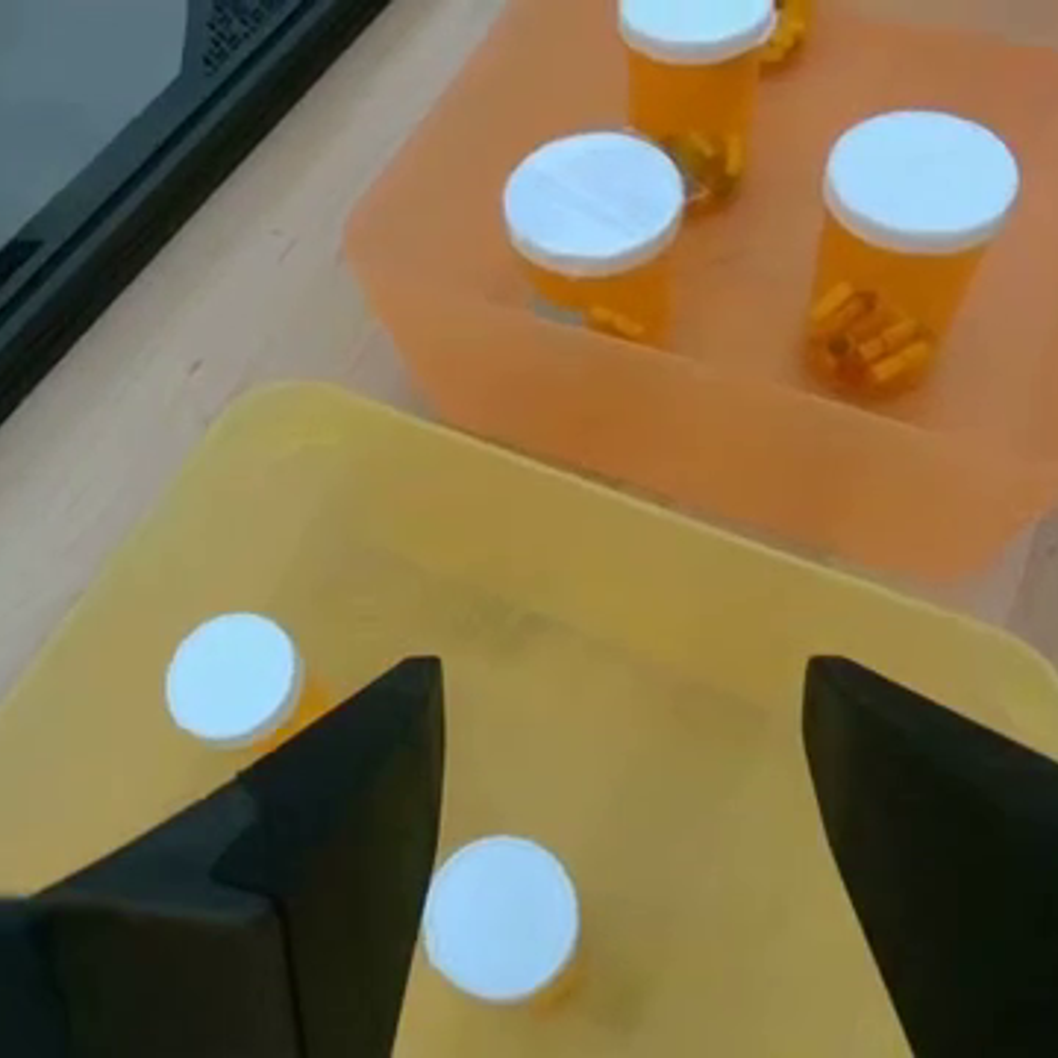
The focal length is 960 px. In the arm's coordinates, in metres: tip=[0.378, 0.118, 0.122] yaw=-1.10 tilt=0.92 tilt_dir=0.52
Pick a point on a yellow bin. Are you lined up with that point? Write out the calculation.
Yellow bin: at (624, 627)
Spot straight below the gripper: (628, 919)
Offset right in the picture ≈ 0.002 m
Offset up in the picture ≈ 0.071 m
Picture right, in the arm's axes = (cos(yaw), sin(yaw)) = (cos(-1.10), sin(-1.10)) = (0.454, -0.891)
Picture up, in the arm's axes = (-sin(yaw), cos(yaw)) = (0.891, 0.454)
Move = offset right * picture right + offset up * picture up = 0.002 * (0.454, -0.891) + 0.071 * (0.891, 0.454) = (0.064, 0.030) m
Target = tip + move = (0.378, 0.118) + (0.064, 0.030) = (0.442, 0.148) m
Length of the move = sqrt(0.064^2 + 0.030^2) = 0.071 m
Lined up (within 0.02 m)? 0.071 >= 0.02, so no
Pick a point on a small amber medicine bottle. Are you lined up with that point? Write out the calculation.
Small amber medicine bottle: at (924, 171)
Spot straight below the gripper: (628, 919)
Offset right in the picture ≈ 0.079 m
Offset up in the picture ≈ 0.156 m
Picture right, in the arm's axes = (cos(yaw), sin(yaw)) = (cos(-1.10), sin(-1.10)) = (0.454, -0.891)
Picture up, in the arm's axes = (-sin(yaw), cos(yaw)) = (0.891, 0.454)
Move = offset right * picture right + offset up * picture up = 0.079 * (0.454, -0.891) + 0.156 * (0.891, 0.454) = (0.175, 0.000) m
Target = tip + move = (0.378, 0.118) + (0.175, 0.000) = (0.553, 0.118) m
Length of the move = sqrt(0.175^2 + 0.000^2) = 0.175 m
Lined up (within 0.02 m)? 0.175 >= 0.02, so no
